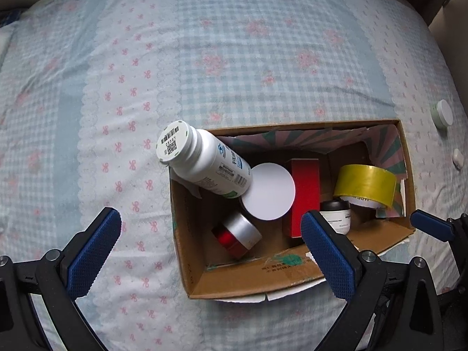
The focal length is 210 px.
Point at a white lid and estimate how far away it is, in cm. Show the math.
Pixel: (268, 198)
Endpoints: (259, 219), (280, 165)
Apparent size = sqrt((280 - 259)^2 + (219 - 165)^2) = 58 px
Actual size: about 6.8 cm
Depth = focal length * actual size / apparent size = 210 * 6.8 / 58 = 24.6 cm
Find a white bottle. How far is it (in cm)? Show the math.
Pixel: (195, 154)
Endpoints: (193, 183), (216, 137)
Apparent size = sqrt((216 - 193)^2 + (183 - 137)^2) = 51 px
Actual size: about 4.5 cm
Depth = focal length * actual size / apparent size = 210 * 4.5 / 51 = 18.5 cm
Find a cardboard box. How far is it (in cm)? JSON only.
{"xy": [274, 265], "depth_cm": 22.5}
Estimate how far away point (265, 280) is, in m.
0.195
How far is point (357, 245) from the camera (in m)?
0.210
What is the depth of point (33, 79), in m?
0.341
